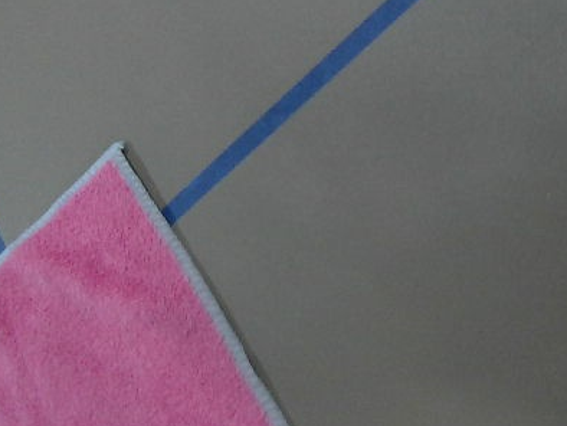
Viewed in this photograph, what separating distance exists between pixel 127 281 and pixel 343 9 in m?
0.166

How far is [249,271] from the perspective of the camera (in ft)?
0.993

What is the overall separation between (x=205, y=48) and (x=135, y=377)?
0.161 meters

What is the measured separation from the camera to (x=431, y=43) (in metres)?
0.264

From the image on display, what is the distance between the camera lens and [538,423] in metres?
0.240

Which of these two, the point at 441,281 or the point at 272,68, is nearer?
the point at 441,281

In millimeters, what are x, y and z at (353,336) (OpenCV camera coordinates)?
(29, 51, 277)

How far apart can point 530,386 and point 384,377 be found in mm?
57

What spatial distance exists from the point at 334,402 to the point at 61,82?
0.734 ft

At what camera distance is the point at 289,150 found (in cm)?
29.4

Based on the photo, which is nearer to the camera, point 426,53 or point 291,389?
point 426,53

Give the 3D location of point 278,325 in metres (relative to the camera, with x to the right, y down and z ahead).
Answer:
(-0.002, 0.049, 0.295)

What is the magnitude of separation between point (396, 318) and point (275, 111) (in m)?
0.106

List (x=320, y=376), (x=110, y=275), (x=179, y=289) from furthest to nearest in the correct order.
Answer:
(x=110, y=275)
(x=179, y=289)
(x=320, y=376)

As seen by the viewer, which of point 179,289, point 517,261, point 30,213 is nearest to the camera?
point 517,261

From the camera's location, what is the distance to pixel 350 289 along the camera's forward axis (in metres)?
0.278

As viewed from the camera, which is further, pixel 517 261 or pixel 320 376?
pixel 320 376

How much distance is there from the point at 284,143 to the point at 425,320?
3.86 inches

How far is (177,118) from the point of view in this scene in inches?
12.83

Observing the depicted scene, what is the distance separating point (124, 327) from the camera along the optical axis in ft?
1.089

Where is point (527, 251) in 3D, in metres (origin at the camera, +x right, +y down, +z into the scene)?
(0.091, 0.014, 0.243)

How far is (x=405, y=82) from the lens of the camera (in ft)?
0.882

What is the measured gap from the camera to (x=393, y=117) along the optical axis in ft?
0.888
